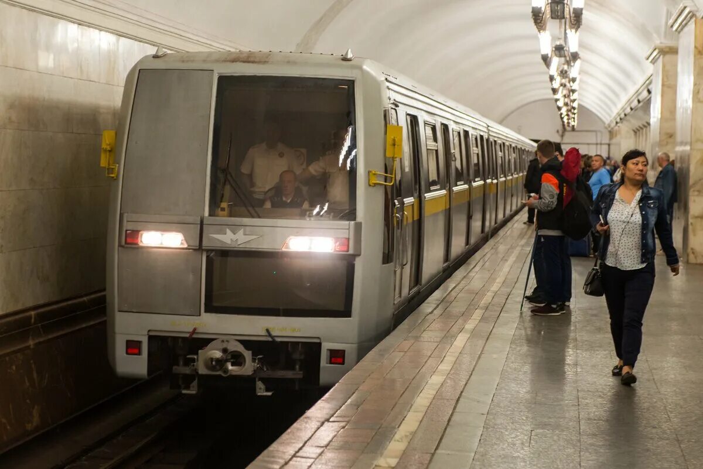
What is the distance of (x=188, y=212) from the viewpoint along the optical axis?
716 cm

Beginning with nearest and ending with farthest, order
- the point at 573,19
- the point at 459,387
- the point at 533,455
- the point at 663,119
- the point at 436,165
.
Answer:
the point at 533,455, the point at 459,387, the point at 436,165, the point at 573,19, the point at 663,119

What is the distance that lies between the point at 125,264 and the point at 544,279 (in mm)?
4841

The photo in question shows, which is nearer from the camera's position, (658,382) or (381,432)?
(381,432)

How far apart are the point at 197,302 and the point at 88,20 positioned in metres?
4.00

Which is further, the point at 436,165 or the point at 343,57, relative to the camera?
the point at 436,165

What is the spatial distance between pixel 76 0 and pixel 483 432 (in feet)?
20.3

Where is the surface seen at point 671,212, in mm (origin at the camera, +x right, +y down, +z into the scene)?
(5536, -386, 16891)

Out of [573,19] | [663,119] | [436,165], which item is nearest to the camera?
[436,165]

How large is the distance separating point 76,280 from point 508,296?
4881 millimetres

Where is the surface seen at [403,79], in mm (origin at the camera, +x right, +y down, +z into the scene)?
(491, -1453, 9125)

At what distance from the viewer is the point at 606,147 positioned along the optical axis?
194 ft

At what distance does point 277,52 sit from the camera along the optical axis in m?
7.48

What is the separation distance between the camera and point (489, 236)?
20.4m

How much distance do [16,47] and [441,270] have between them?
232 inches

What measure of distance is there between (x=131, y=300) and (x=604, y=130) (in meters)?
54.2

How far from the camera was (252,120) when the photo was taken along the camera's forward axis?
7273mm

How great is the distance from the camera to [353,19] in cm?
1788

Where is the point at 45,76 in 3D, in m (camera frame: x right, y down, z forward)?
(-2.81, -1.45, 8.95)

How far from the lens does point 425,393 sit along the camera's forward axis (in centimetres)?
630

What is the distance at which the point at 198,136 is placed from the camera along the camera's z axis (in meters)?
7.23

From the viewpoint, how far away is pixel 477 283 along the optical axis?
493 inches

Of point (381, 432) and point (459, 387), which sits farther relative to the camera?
point (459, 387)
